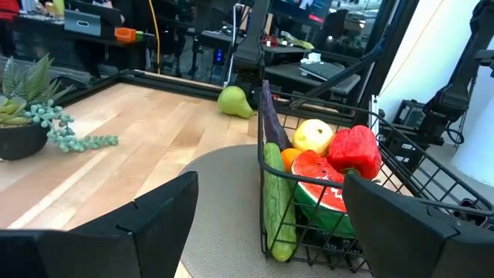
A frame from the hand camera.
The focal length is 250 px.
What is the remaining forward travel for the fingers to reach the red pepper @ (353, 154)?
24.6 cm
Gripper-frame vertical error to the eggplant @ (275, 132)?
down: 8.0 cm
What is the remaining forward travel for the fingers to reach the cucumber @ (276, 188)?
18.4 cm
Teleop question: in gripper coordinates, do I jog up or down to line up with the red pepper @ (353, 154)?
down
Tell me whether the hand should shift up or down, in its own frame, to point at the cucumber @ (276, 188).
down
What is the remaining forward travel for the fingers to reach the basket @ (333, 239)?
14.7 cm
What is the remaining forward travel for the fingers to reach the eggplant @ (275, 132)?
32.2 cm
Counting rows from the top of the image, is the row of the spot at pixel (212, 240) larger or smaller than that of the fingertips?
larger
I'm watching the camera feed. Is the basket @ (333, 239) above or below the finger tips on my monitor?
below
